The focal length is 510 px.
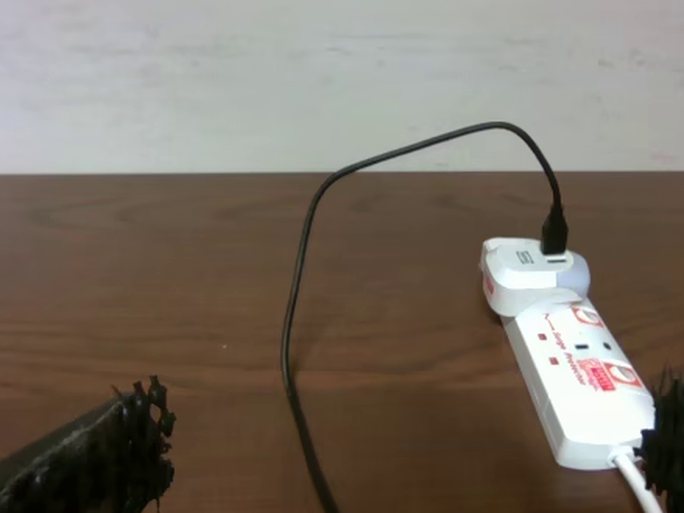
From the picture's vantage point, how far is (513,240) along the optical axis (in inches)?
14.04

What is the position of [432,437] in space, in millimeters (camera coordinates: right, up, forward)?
(53, -104, 288)

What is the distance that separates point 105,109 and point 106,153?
0.053 meters

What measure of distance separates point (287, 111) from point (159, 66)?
0.143 metres

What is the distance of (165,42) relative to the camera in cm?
55.7

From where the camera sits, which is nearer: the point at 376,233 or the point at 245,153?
the point at 376,233

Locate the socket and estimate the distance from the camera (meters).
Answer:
[572,373], 0.288 meters

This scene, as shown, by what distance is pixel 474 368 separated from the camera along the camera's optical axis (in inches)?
13.05

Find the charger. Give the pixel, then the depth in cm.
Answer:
[285,342], 35.8 cm

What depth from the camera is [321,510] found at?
256 mm

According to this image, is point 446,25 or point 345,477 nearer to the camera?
point 345,477

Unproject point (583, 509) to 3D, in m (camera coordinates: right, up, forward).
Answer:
(0.122, -0.127, 0.243)

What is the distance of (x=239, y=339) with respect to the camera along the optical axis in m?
0.370

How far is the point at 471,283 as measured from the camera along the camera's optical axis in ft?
1.355

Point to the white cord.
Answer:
(641, 488)

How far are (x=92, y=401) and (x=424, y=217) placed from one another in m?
0.328

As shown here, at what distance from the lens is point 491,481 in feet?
0.857

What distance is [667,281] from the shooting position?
40.4 centimetres

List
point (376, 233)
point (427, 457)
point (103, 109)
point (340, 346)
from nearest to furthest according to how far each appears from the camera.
point (427, 457), point (340, 346), point (376, 233), point (103, 109)

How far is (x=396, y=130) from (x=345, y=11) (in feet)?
0.463
